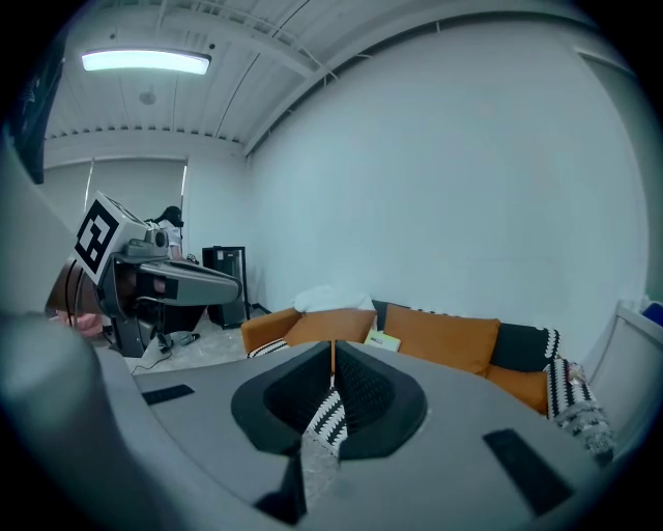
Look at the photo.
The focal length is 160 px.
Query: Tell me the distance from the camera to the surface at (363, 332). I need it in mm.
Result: 786 mm
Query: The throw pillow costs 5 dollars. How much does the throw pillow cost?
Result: The throw pillow costs 5 dollars.
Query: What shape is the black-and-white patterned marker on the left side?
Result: Square, on a cube-like block
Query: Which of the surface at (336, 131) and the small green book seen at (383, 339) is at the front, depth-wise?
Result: the small green book seen at (383, 339)
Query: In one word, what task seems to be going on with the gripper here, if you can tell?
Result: Unclear
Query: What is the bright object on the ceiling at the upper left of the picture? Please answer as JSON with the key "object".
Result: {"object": "ceiling light"}
